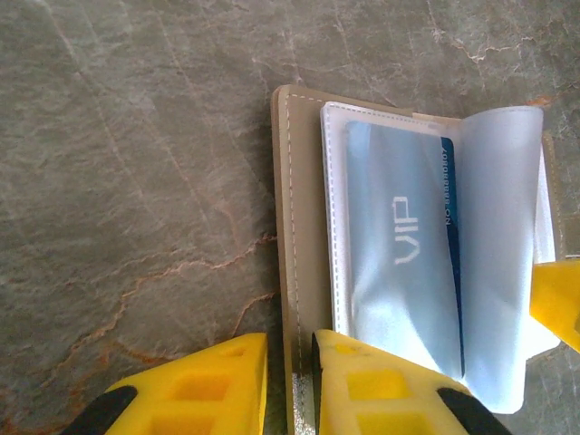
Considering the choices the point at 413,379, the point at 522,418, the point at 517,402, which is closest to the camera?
the point at 413,379

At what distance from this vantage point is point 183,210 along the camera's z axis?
87mm

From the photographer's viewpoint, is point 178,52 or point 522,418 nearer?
point 178,52

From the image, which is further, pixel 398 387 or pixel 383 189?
pixel 383 189

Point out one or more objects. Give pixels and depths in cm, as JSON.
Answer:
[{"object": "pale blue VIP card", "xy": [399, 245], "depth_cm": 10.6}]

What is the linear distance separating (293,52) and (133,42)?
0.04m

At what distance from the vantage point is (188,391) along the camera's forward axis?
7.2 centimetres

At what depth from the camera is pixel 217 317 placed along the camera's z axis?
0.294 feet

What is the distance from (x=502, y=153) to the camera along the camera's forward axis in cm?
11.2

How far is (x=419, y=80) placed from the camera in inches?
5.27

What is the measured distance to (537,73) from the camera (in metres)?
0.18

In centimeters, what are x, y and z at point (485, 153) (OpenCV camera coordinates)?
(6.5, -2.1, 11.5)

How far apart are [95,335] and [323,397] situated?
0.163 ft

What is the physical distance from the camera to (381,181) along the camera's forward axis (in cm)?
10.3

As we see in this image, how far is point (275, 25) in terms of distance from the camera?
0.10m

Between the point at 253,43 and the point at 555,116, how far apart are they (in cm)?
17.7

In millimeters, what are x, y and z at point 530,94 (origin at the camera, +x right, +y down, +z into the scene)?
(122, -62, 176)

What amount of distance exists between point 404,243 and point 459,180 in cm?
3.7
